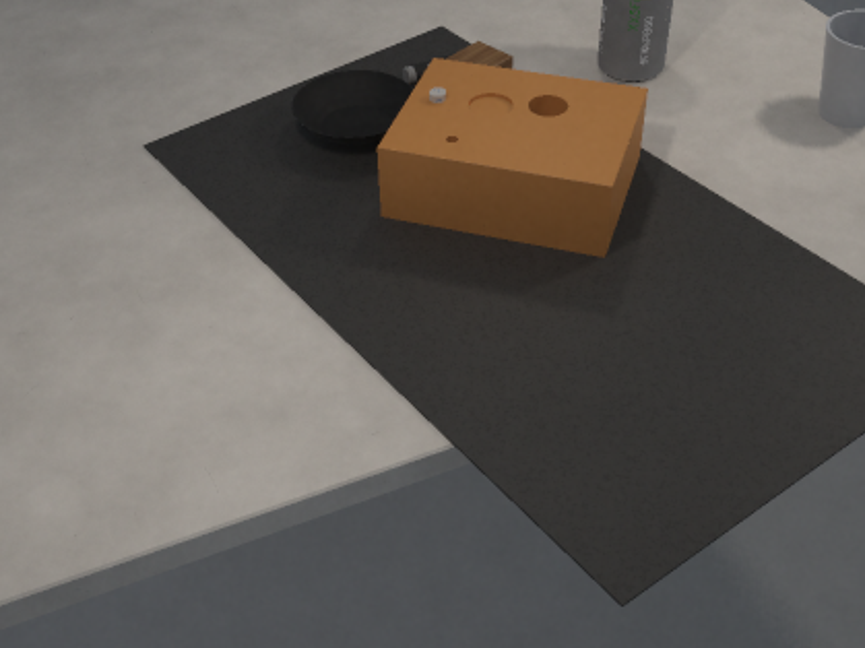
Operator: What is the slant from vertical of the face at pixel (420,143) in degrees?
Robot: Roughly 89 degrees.
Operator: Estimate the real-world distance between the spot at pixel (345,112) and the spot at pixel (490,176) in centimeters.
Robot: Roughly 23.1 cm.
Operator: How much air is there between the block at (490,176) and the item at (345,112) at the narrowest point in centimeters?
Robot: Roughly 0.9 cm.
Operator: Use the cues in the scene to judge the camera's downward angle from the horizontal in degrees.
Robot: Roughly 43 degrees.
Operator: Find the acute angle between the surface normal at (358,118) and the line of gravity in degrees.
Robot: Roughly 0 degrees.
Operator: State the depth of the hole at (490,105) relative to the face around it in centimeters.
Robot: Roughly 0.4 cm.
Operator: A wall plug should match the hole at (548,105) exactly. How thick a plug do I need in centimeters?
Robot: Roughly 3.4 cm.
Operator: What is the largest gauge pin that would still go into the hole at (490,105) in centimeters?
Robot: Roughly 3.8 cm.
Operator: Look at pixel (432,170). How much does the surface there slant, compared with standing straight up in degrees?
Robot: Roughly 0 degrees.
